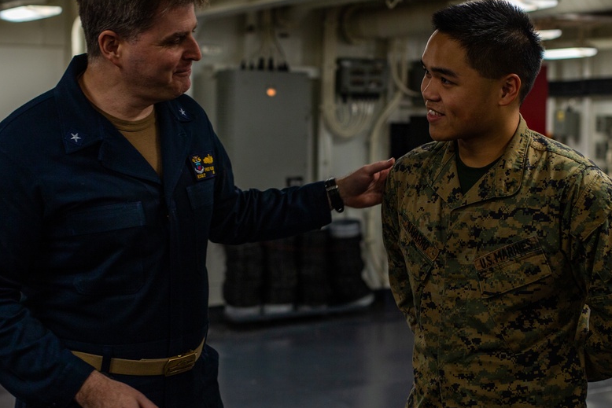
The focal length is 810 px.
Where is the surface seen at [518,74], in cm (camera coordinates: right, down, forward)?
(50, -30, 189)

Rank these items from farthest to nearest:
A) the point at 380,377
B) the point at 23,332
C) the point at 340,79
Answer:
1. the point at 340,79
2. the point at 380,377
3. the point at 23,332

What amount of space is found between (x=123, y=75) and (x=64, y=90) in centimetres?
15

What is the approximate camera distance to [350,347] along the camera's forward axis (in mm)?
6249

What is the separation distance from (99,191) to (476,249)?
2.83 ft

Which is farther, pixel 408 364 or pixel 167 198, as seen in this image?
pixel 408 364

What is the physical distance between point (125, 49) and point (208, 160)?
0.37 meters

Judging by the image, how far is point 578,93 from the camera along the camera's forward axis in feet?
41.5

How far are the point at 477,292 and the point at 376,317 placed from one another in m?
5.46

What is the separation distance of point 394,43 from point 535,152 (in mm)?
6121

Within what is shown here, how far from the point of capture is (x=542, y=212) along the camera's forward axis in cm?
179

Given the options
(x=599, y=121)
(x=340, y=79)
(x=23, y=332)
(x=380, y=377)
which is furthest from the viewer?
(x=599, y=121)

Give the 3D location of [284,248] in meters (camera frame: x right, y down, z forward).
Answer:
(-0.19, 0.38, 6.94)

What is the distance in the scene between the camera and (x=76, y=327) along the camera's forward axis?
6.06 ft

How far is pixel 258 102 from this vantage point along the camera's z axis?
6.94 meters

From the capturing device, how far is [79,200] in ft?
5.91

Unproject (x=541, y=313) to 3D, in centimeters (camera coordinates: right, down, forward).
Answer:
(52, 24, 180)

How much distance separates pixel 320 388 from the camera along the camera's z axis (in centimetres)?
518

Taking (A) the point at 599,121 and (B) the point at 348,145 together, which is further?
(A) the point at 599,121

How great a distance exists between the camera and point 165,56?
186 centimetres

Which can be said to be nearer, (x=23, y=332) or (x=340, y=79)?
(x=23, y=332)

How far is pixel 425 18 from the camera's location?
22.4 ft

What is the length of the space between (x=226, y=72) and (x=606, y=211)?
215 inches
